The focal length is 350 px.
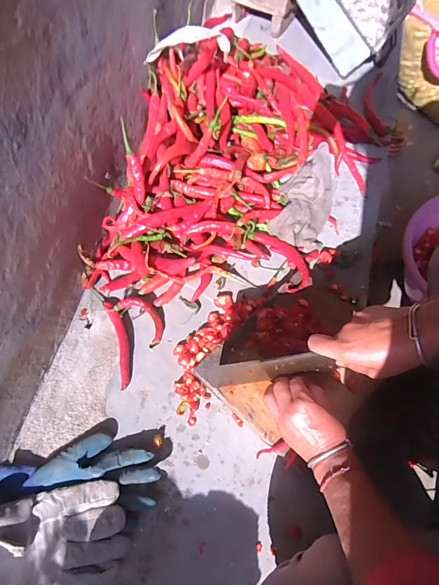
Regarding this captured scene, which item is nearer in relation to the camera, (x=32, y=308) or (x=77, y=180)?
(x=32, y=308)

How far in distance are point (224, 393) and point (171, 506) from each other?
168mm

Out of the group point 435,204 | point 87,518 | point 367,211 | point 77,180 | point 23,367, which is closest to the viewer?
point 87,518

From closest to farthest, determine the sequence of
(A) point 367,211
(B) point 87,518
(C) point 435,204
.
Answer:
(B) point 87,518, (A) point 367,211, (C) point 435,204

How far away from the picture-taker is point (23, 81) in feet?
1.58

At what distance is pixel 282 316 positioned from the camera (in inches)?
20.56

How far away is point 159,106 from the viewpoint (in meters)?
0.75

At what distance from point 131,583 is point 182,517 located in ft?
0.32

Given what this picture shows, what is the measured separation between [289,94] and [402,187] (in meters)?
0.48

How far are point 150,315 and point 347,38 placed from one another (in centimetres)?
69.4

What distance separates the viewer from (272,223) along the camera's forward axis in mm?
647

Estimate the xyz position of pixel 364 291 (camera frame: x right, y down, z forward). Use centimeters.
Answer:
(24.1, 0.7, 58.4)

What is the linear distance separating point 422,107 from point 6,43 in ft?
3.85

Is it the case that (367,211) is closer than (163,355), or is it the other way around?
(163,355)

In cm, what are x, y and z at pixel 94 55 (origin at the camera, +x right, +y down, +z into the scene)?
(-17.9, -32.9, 60.8)

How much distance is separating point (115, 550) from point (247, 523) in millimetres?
171

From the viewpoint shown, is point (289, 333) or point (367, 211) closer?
point (289, 333)

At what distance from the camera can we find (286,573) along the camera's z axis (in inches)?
11.46

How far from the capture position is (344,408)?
464 mm

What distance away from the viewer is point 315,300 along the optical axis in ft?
1.80

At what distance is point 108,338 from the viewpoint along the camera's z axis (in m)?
0.57

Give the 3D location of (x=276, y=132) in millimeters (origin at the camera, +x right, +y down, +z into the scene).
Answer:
(117, -296, 773)

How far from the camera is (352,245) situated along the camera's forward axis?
0.63m
